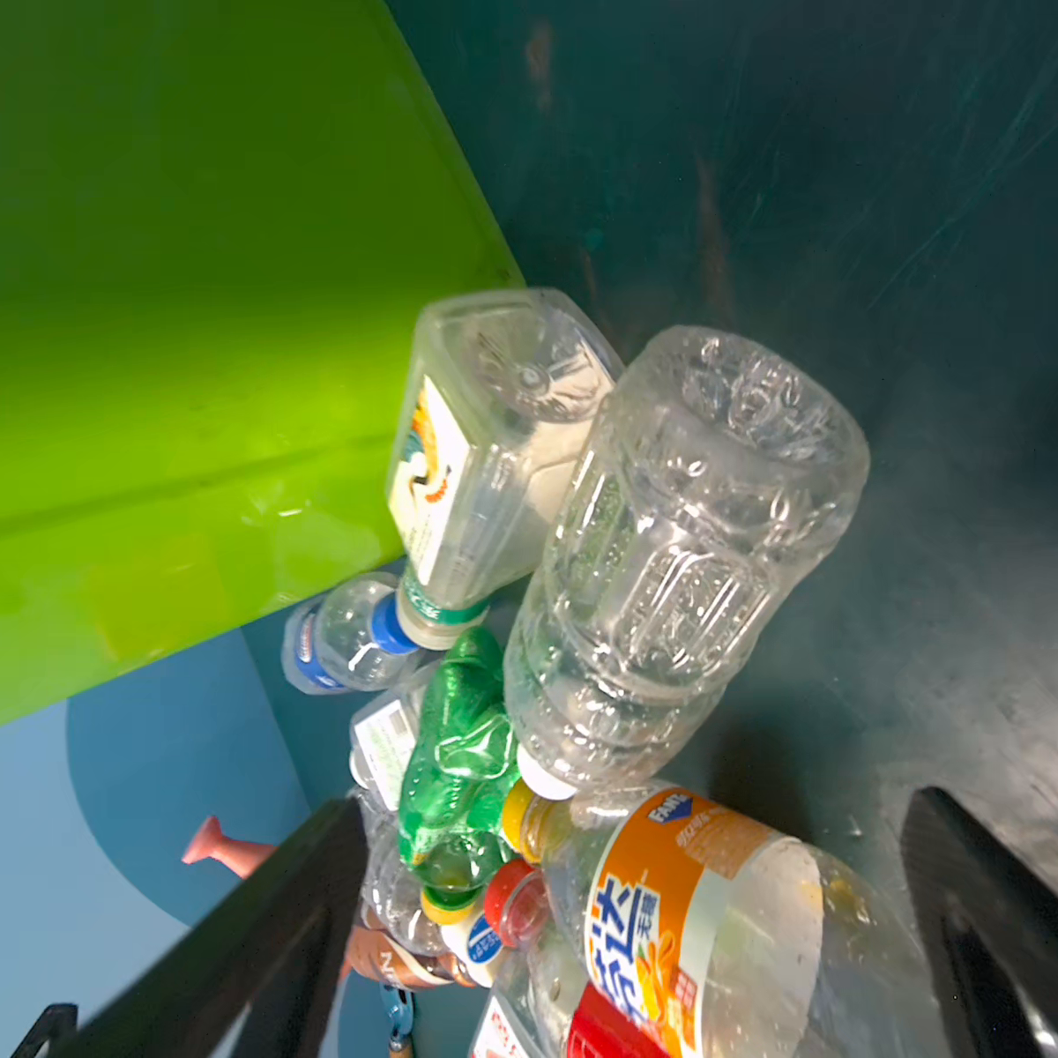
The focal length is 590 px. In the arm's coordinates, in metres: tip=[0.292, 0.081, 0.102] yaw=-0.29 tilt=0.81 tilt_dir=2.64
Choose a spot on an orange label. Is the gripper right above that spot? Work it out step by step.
Orange label: pixel (685, 843)
Where the gripper would land: (857, 607)
Offset right in the image ≈ -0.027 m
Offset up in the image ≈ -0.071 m
Image right, in the arm's axes = (cos(yaw), sin(yaw)) = (cos(-0.29), sin(-0.29)) = (0.958, -0.286)
Image up, in the arm's axes = (-sin(yaw), cos(yaw)) = (0.286, 0.958)
Move = offset right * image right + offset up * image up = -0.027 * (0.958, -0.286) + (-0.071) * (0.286, 0.958) = (-0.046, -0.060) m
New position = tip + move = (0.292, 0.081) + (-0.046, -0.060) = (0.246, 0.021) m
Length of the move = sqrt((-0.046)^2 + (-0.060)^2) = 0.076 m
Lined up (within 0.02 m)? 0.076 >= 0.02, so no
